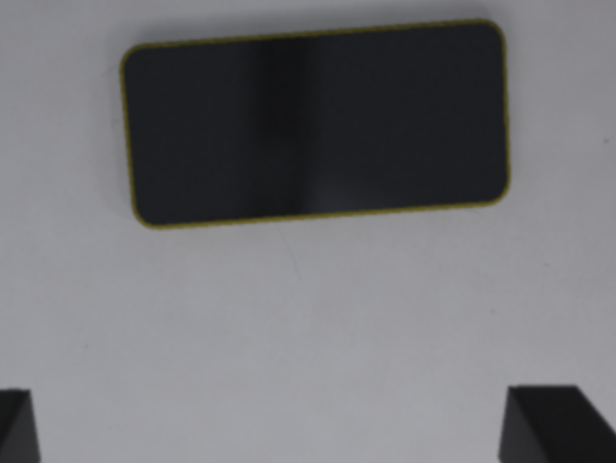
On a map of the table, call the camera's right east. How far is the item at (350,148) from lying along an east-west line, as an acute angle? 4°
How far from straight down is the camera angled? 5°
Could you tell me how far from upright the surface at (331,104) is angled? 90°
